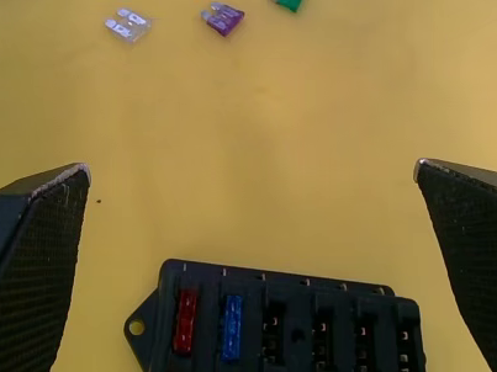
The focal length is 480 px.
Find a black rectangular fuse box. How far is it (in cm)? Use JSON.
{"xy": [231, 341], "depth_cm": 15.3}
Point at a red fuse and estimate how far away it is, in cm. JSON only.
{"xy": [188, 301], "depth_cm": 15.8}
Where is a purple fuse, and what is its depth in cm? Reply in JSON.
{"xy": [223, 17], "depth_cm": 24.5}
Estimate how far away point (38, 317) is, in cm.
7.4
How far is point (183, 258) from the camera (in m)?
0.19
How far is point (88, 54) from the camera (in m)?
0.23
